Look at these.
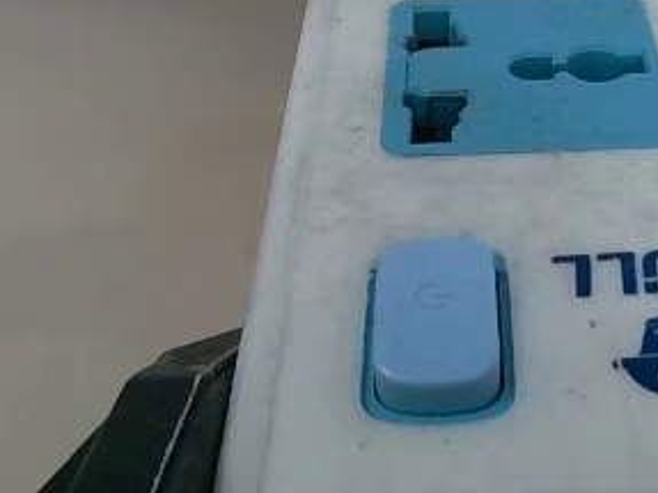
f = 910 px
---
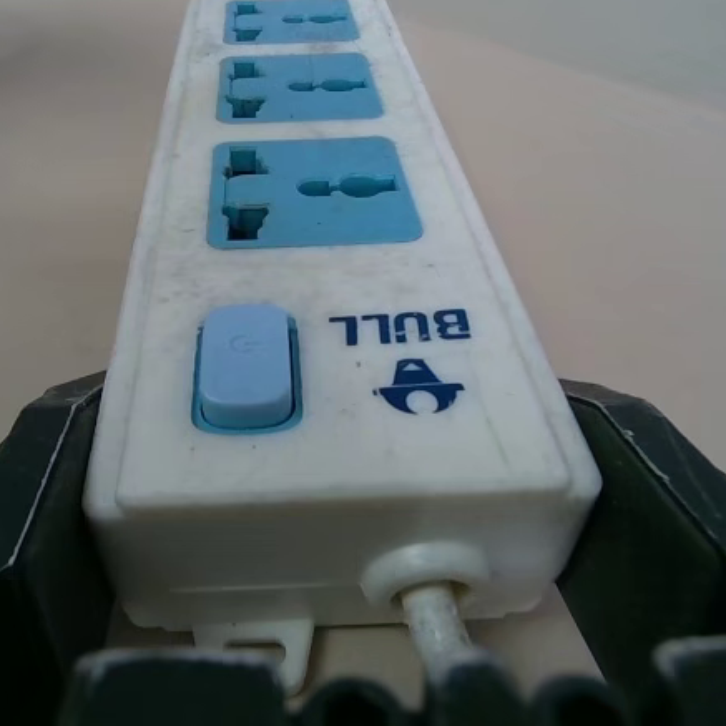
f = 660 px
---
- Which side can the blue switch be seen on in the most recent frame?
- left
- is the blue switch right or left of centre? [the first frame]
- right
